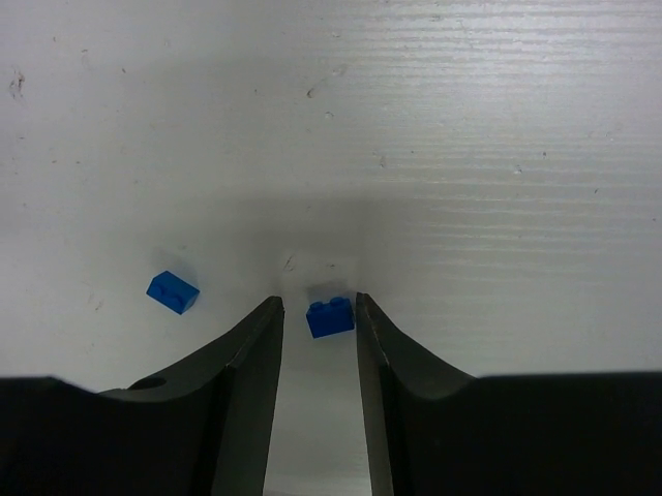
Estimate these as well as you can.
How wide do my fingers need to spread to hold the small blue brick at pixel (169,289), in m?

0.011 m

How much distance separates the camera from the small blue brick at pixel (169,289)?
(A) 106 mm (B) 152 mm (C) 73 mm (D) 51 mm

(B)

